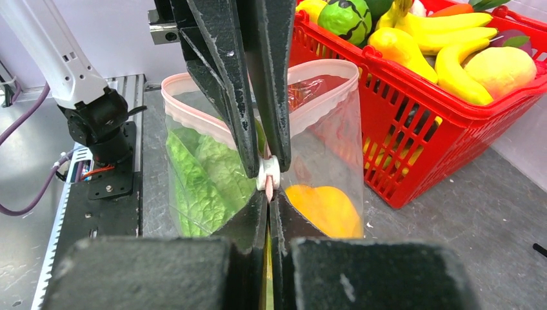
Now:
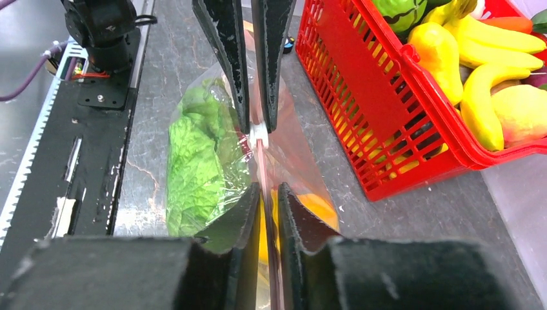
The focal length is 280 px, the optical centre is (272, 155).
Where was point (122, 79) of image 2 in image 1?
[126, 167]
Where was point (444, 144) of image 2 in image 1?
[437, 117]
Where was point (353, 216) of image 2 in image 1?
[384, 229]
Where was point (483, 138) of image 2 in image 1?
[473, 103]
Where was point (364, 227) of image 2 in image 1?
[400, 236]
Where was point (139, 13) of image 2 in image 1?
[131, 107]
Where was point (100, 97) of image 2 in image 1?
[108, 187]
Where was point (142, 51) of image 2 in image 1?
[140, 140]
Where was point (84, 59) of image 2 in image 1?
[90, 160]
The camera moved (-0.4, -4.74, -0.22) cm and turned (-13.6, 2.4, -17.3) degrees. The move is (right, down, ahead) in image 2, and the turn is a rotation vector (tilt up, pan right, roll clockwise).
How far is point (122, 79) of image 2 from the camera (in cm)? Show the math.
In image 1: (126, 167)
Lens distortion: small
With the camera's turn undone = (126, 167) rotated by (13.6, -2.4, 17.3) degrees = (119, 51)
Parallax in y = 51 - 79 = -28 px
Pixels from centre = 51 - 155 = -104 px
Depth = (focal length · move down - pixels from centre · move ahead) / parallax = (280 · (-4.74) - (-104) · (-0.22)) / (-28) = (-1327.2 - 22.88) / (-28) = -1350.08 / (-28) = 48.2 cm
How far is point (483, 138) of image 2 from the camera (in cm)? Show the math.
In image 1: (473, 103)
Lens distortion: small
With the camera's turn undone = (473, 103) rotated by (13.6, -2.4, 17.3) degrees = (481, 98)
Parallax in y = 98 - 138 = -40 px
Pixels from centre = 98 - 155 = -57 px
Depth = (focal length · move down - pixels from centre · move ahead) / parallax = (280 · (-4.74) - (-57) · (-0.22)) / (-40) = (-1327.2 - 12.54) / (-40) = -1339.74 / (-40) = 33.5 cm
